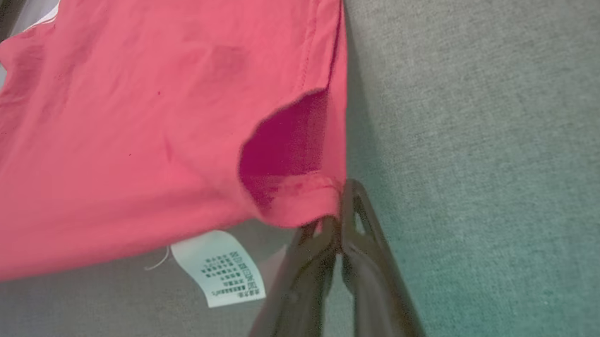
Query: Range to pixel (229, 12)? (in inches)
Result: Approx. 8.7 in.
Query: Say the depth of pixel (140, 80). (in inches)
Result: Approx. 9.7 in.
Query: Between pixel (537, 249) and pixel (282, 46), what's closest to the camera?
Result: Pixel (537, 249).
Query: Camera-to-pixel (339, 68) range? (in inches)
Result: Approx. 6.4 in.
Query: If I'm looking through this camera, how far away is pixel (152, 259)? (in inches)
Result: Approx. 8.4 in.
